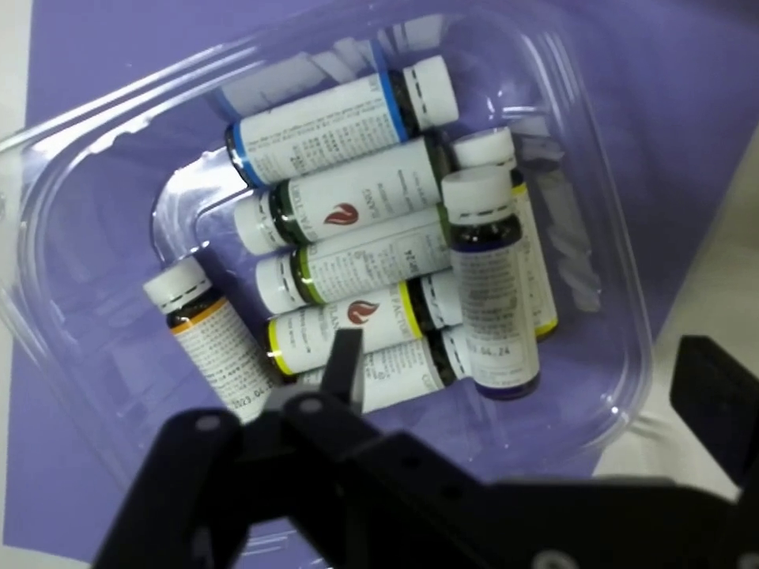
Looking at the purple-banded bottle, how wide is it? Give it in centimeters. Return JSON.
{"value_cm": 2.4}
Measure the purple-banded bottle for me, longest side. Give it in centimeters. Return JSON.
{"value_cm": 8.0}
